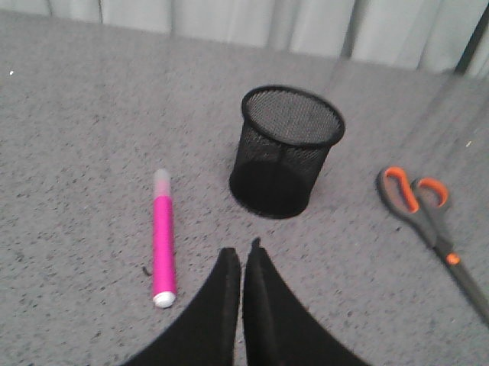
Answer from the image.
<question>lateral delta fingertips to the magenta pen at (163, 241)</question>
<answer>Looks like 6.2 cm to the left.</answer>
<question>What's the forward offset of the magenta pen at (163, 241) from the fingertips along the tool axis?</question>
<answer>Approximately 16.1 cm.</answer>
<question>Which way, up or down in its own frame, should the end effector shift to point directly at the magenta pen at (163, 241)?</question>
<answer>The gripper should go down.</answer>
